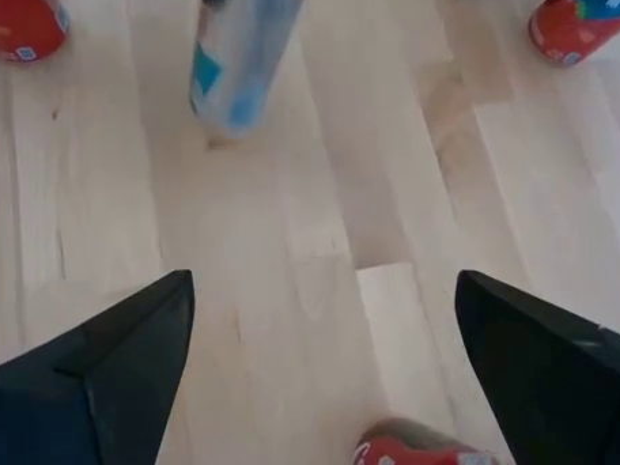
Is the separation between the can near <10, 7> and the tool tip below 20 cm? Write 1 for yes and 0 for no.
0
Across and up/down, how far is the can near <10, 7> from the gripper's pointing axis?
left: 19.5 cm; up: 8.6 cm
